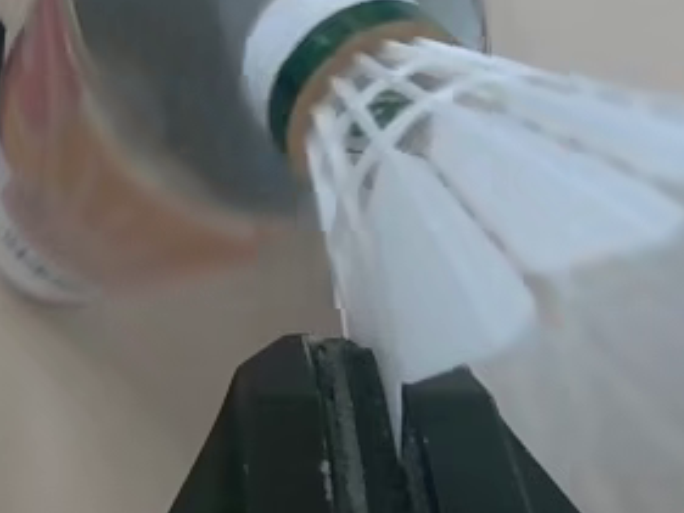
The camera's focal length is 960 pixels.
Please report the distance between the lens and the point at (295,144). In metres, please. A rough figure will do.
0.11
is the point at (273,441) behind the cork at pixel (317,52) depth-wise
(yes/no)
No
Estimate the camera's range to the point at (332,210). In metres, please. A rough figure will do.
0.09
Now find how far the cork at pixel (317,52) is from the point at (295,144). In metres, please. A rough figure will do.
0.01
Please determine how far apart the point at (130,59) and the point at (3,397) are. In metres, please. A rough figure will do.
0.13
